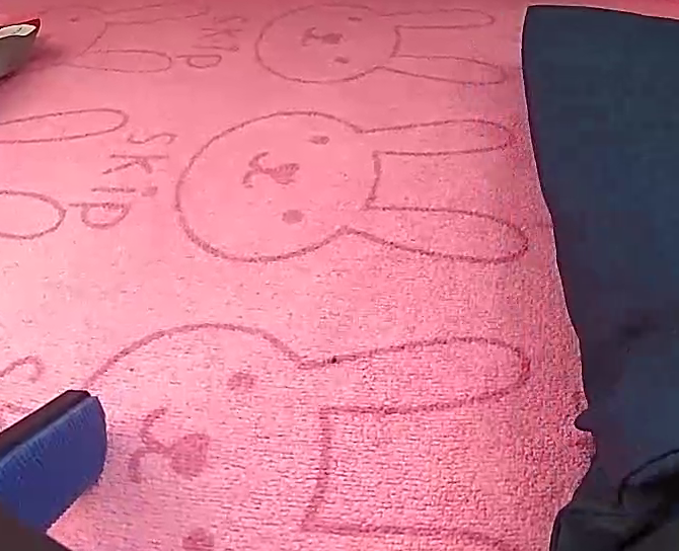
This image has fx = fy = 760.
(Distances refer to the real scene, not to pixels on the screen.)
Question: How much distance lies between the spot at pixel (344, 312) and the spot at pixel (32, 175), point to point?
Answer: approximately 0.115 meters

Question: How much distance lies between the spot at pixel (416, 302) and the spot at pixel (439, 14), point to point?
Answer: approximately 0.178 meters

Question: How much distance lies between the spot at pixel (633, 124) and the spot at pixel (68, 90), point to point?
Answer: approximately 0.200 meters

